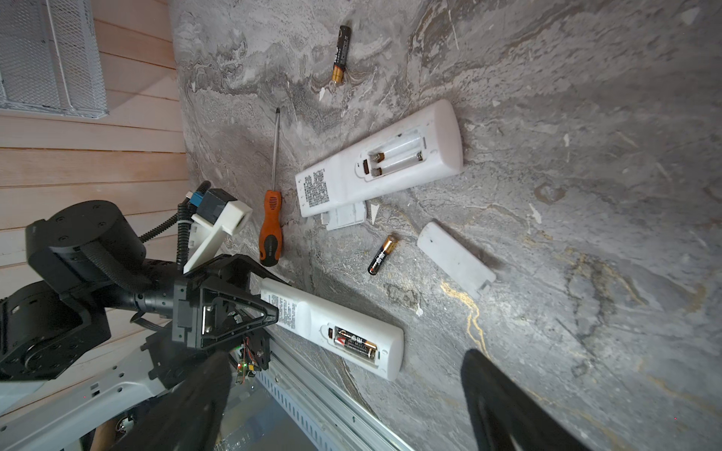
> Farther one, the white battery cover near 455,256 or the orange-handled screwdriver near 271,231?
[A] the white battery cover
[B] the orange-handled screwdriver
B
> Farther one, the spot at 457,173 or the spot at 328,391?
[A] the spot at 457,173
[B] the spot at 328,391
B
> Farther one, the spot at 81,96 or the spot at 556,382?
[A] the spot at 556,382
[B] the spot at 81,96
B
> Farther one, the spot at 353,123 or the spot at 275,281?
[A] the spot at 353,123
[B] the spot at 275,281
B
